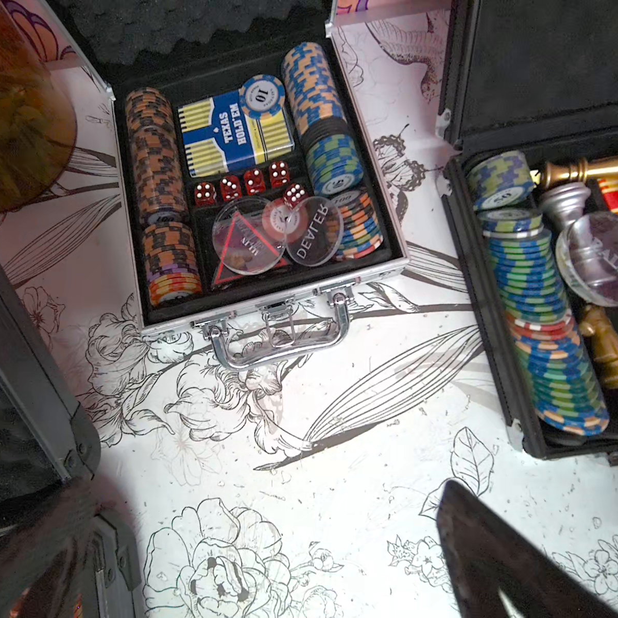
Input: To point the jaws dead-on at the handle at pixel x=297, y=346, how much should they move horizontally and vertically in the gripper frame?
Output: 2.4 cm right, 5.8 cm down
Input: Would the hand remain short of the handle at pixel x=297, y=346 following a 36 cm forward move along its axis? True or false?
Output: False
